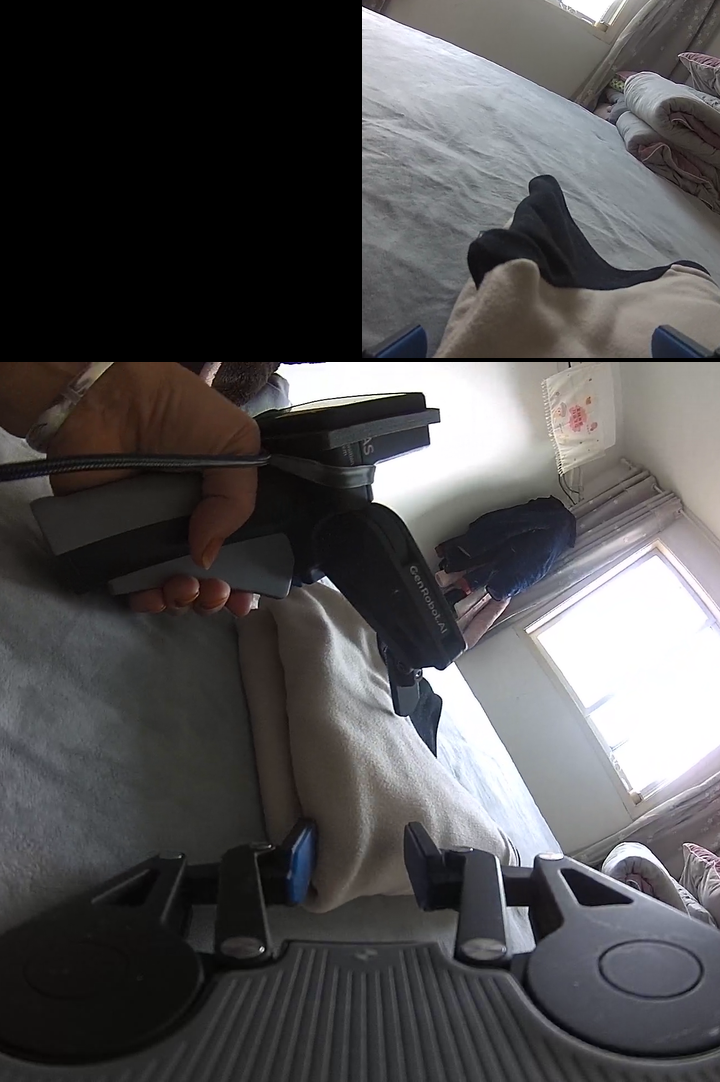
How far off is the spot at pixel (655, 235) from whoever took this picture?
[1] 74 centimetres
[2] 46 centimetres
[2] 46 centimetres

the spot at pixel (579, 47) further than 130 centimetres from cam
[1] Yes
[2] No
[1] Yes

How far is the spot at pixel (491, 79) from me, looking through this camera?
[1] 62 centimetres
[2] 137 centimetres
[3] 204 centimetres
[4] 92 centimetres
[4] 92 centimetres

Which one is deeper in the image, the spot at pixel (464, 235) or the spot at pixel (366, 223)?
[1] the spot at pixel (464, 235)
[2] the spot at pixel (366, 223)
[1] the spot at pixel (464, 235)

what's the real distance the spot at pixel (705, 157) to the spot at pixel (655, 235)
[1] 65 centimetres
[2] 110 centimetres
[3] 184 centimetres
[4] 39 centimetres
[1] 65 centimetres

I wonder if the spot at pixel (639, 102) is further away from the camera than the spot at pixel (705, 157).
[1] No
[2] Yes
[2] Yes

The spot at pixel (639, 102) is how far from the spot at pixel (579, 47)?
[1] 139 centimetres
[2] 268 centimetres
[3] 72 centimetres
[1] 139 centimetres

